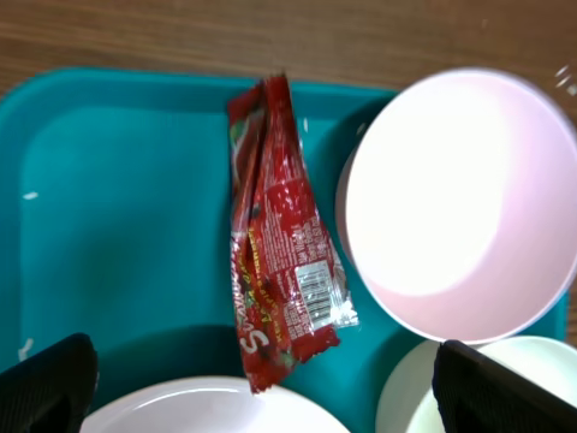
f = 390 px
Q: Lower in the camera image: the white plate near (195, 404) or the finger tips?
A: The white plate near (195, 404).
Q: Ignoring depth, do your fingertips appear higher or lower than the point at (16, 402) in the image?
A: Higher.
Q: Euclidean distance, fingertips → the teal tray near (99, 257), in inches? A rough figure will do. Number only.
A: 5
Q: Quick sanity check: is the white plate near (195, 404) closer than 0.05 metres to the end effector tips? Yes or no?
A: No.
